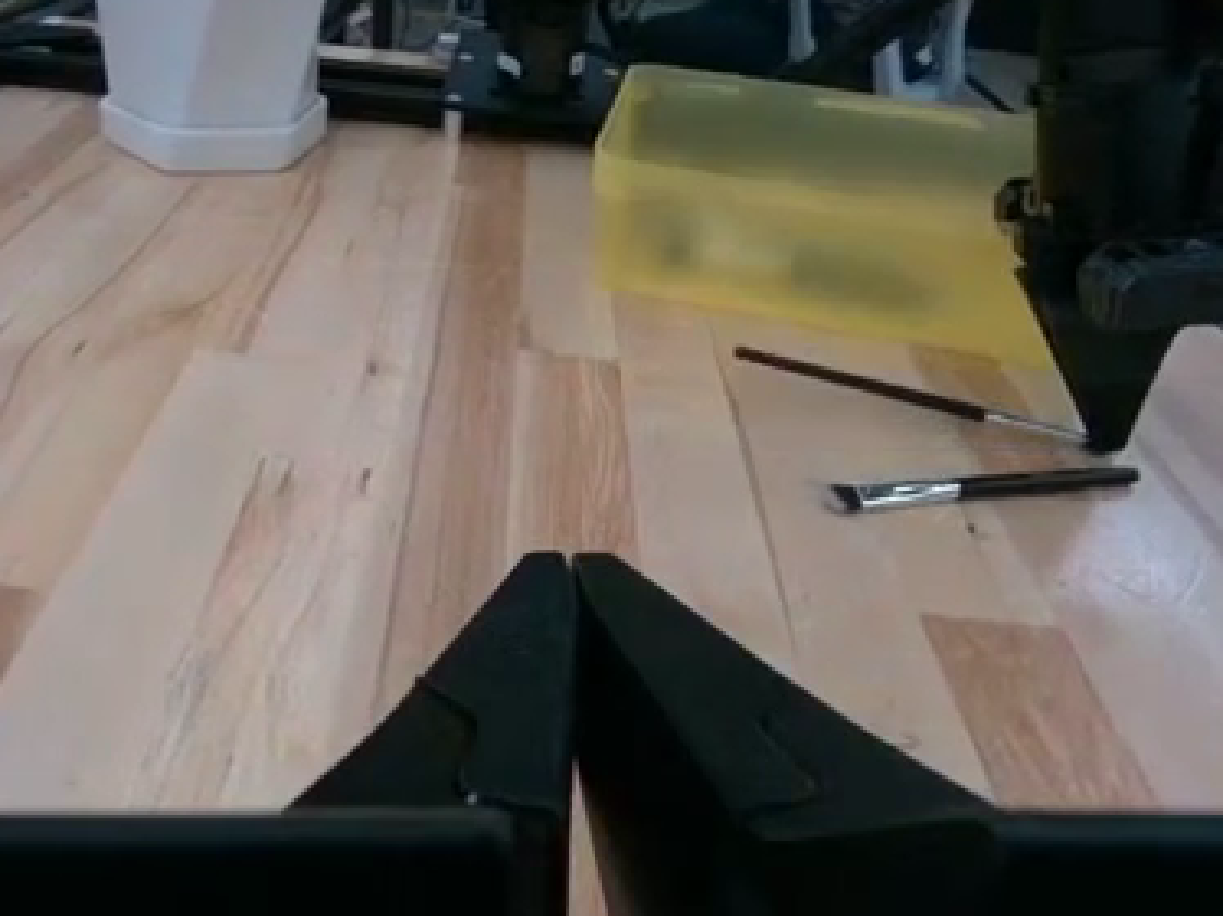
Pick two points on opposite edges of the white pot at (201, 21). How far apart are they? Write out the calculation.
Physical size ≈ 11.9 cm
Edge pixels: (99, 21), (318, 21)
Apparent size = 318 − 99 = 219 px
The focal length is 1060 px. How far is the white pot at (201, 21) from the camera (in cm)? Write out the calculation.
Depth = focal length × physical size / apparent size = 1060 × 11.9 / 219 = 57.6 cm
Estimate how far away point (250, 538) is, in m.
0.338
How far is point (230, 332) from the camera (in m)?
0.452
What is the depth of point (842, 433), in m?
0.425
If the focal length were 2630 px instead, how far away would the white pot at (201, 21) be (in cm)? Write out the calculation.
Depth = focal length × physical size / apparent size = 2630 × 11.9 / 219 = 142.9 cm
